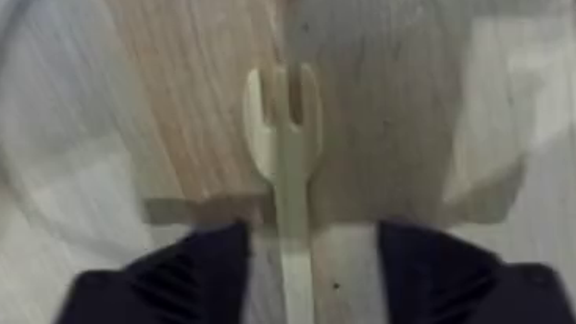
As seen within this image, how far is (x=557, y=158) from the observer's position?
0.19 meters

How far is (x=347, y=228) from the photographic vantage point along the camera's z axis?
8.02 inches

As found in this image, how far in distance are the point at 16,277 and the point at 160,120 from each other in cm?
9.0

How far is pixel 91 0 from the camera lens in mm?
176

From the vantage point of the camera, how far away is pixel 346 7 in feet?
0.57

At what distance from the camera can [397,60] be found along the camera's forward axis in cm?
17.8

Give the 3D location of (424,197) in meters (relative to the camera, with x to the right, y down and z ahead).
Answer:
(0.047, 0.012, 0.197)

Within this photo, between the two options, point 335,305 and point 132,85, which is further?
point 335,305

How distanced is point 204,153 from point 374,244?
2.70 inches

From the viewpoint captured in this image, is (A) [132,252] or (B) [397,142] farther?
(A) [132,252]

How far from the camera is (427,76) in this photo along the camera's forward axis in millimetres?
180

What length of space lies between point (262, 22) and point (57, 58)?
6.6cm

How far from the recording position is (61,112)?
191mm

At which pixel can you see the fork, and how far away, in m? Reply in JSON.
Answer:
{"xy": [289, 191], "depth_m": 0.196}

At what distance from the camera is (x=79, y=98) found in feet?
0.62

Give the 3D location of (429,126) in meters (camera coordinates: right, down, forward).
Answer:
(0.046, -0.011, 0.186)
